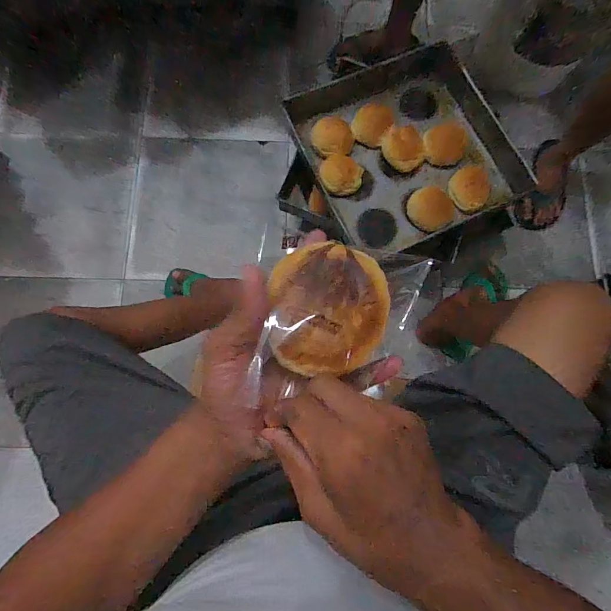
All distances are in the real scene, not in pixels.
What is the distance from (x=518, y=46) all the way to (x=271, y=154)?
2.325 feet

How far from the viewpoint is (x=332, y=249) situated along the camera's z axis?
267 mm

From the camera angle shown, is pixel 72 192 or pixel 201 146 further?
pixel 201 146

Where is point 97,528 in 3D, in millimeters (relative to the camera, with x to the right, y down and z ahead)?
(-154, 164, 274)

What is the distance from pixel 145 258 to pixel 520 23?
1129 millimetres

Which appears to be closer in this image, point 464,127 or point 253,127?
point 464,127

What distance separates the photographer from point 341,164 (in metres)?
0.83

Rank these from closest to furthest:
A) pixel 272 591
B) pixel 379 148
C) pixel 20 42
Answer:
pixel 272 591
pixel 379 148
pixel 20 42

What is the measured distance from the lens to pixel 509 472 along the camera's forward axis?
0.39 m

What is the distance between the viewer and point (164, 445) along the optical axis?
0.902 ft

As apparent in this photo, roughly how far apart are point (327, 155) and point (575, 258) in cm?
75.3

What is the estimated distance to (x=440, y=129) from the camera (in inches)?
34.59

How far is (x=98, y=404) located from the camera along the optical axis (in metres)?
0.48

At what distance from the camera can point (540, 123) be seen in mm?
1036

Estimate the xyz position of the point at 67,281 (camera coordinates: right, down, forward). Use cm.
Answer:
(-60.7, -6.2, 94.8)

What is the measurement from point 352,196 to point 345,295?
0.62 metres

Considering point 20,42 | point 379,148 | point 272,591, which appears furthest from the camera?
point 20,42

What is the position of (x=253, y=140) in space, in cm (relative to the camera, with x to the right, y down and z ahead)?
(-14.9, -47.9, 107.6)

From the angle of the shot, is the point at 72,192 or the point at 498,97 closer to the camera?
the point at 72,192

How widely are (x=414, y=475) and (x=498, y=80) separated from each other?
121.3 cm

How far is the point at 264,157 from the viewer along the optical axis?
3.523 ft

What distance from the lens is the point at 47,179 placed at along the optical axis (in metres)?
0.97

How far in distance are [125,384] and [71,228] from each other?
0.65m
